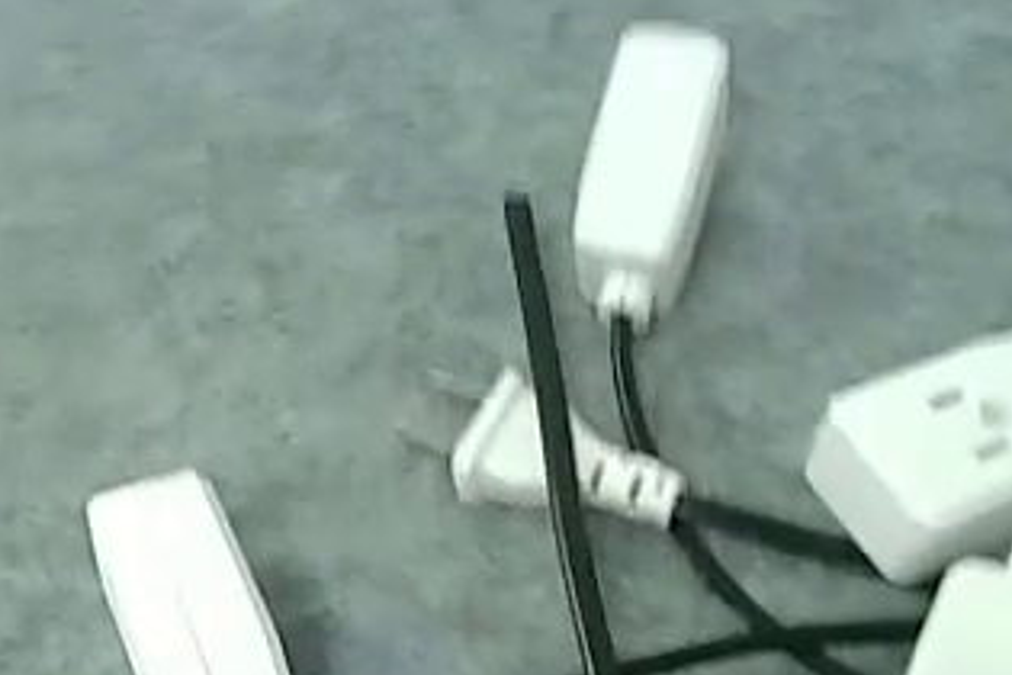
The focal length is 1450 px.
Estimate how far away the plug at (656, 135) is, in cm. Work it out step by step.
Physical size ≈ 6.0 cm
Endpoints: (612, 315), (683, 28)
Size in the image = √((683 - 612)² + (315 - 28)²) = 296 px
Distance from the camera = focal length · physical size / size in the image = 1450 · 6.0 / 296 = 29.4 cm
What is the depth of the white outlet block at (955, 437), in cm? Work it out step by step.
Physical size ≈ 3.4 cm
Endpoints: (927, 362), (998, 548)
Size in the image = √((998 - 927)² + (548 - 362)²) = 199 px
Distance from the camera = focal length · physical size / size in the image = 1450 · 3.4 / 199 = 24.8 cm
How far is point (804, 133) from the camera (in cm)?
31.3
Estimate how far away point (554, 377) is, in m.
0.270
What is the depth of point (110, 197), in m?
0.320
